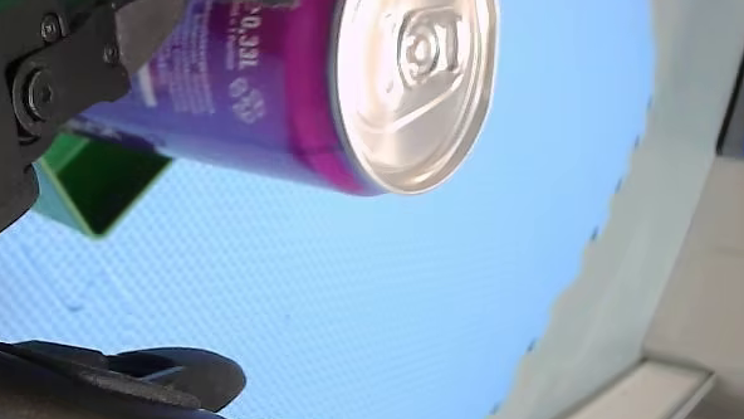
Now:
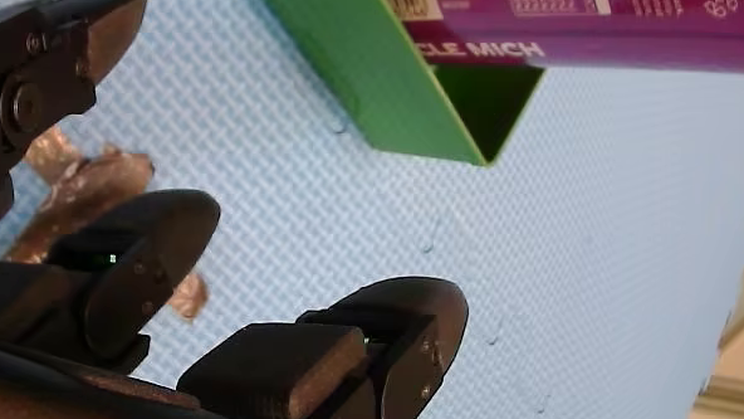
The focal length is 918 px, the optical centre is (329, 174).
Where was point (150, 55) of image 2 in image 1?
out of view
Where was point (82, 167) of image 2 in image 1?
out of view
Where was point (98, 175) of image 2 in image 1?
out of view
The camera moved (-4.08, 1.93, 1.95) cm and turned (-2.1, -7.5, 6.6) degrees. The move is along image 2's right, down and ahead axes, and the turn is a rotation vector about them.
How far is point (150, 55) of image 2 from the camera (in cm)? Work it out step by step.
In image 1: out of view, so can't triangulate
Estimated depth ≈ 21.4 cm
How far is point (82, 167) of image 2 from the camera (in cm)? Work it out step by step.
In image 1: out of view, so can't triangulate
Estimated depth ≈ 20.2 cm
